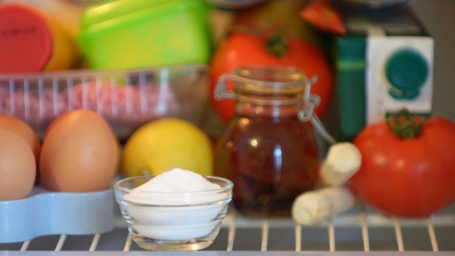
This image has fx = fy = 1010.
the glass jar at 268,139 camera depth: 637 mm
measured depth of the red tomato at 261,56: 700 mm
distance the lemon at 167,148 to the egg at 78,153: 72 mm
